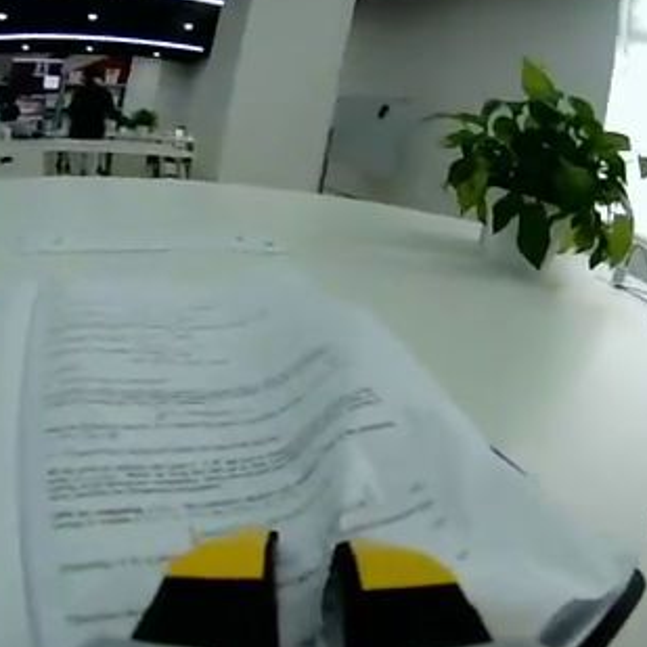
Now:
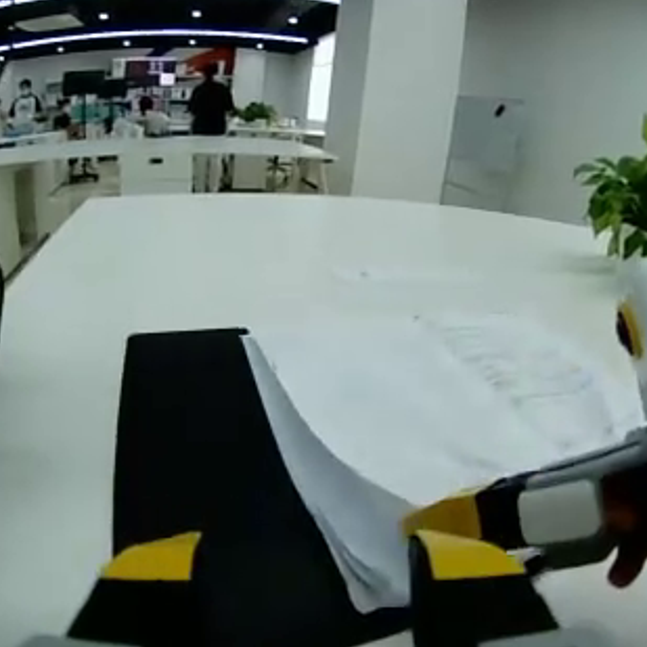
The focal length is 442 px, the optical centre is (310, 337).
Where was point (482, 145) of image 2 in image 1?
[362, 148]
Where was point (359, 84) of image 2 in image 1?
[230, 82]
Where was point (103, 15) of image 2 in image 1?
[1, 15]
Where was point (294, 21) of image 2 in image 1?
[189, 28]
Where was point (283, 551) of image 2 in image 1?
out of view
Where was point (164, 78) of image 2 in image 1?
[48, 81]
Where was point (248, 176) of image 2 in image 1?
hidden
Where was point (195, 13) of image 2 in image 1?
[91, 16]
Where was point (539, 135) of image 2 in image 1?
[424, 136]
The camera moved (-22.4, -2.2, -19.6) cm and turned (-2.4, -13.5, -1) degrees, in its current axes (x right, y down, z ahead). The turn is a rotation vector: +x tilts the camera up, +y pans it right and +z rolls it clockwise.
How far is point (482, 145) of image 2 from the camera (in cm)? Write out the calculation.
Match in image 1: (362, 148)
Lens distortion: too large to triangulate
Depth by eye ≈ 317.1 cm
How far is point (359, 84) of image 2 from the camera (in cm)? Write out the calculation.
Match in image 1: (230, 82)
Lens distortion: too large to triangulate
Depth by eye ≈ 254.3 cm
